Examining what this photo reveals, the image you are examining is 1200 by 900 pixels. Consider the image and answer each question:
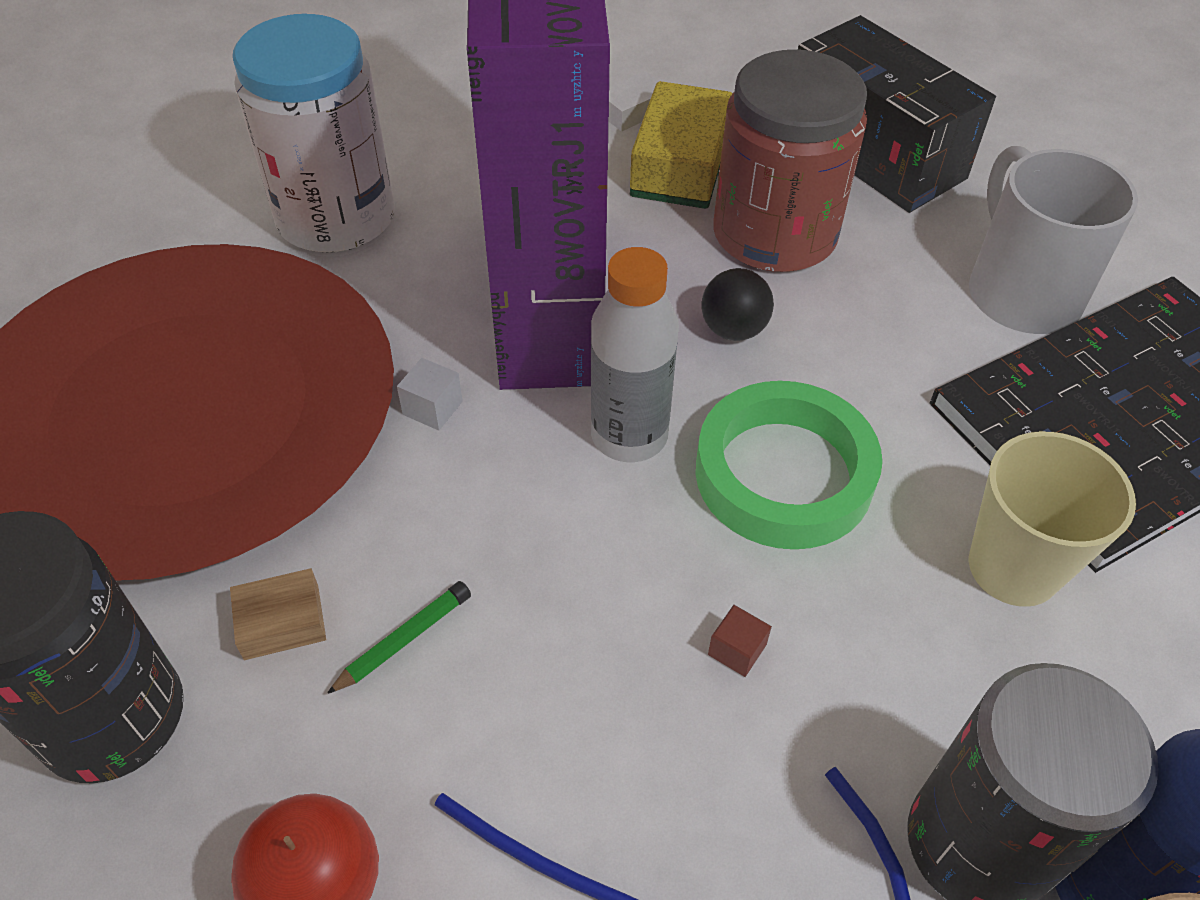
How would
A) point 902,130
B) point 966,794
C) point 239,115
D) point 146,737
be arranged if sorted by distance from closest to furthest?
point 966,794 < point 146,737 < point 902,130 < point 239,115

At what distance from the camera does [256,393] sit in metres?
0.658

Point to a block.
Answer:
[630, 100]

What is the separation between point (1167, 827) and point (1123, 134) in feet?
2.001

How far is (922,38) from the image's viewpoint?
0.911 meters

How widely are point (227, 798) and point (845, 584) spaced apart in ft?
1.084

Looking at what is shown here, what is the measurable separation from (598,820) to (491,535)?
0.169 m

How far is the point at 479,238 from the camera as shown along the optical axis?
2.468 ft

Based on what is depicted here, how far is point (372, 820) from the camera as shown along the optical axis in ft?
1.654

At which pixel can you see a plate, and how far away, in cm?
[189,403], 65.3 cm

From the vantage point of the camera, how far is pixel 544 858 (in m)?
0.488

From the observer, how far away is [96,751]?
48.5 centimetres

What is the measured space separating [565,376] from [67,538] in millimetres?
306

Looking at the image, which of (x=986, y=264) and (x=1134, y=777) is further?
(x=986, y=264)

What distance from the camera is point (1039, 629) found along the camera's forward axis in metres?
0.569

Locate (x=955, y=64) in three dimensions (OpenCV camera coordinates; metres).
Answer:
(0.292, -0.317, 0.888)

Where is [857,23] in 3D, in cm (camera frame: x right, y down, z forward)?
(18.9, -31.3, 79.3)

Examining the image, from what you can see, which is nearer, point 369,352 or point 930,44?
point 369,352

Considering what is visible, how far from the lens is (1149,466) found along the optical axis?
24.29 inches
